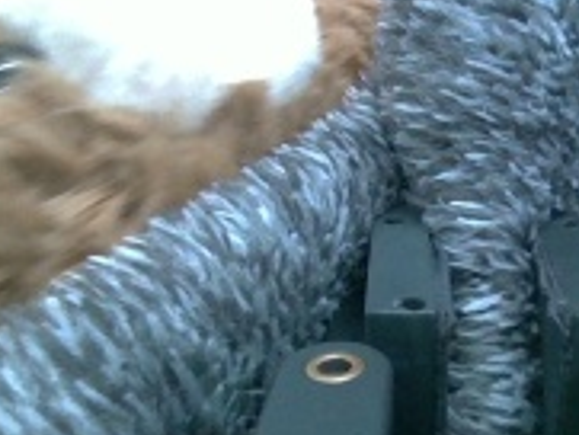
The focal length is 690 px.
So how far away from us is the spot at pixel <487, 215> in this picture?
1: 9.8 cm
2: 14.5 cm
1
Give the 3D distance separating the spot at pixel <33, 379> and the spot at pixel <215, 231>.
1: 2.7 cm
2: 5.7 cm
1
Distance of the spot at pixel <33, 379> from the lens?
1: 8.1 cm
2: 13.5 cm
1
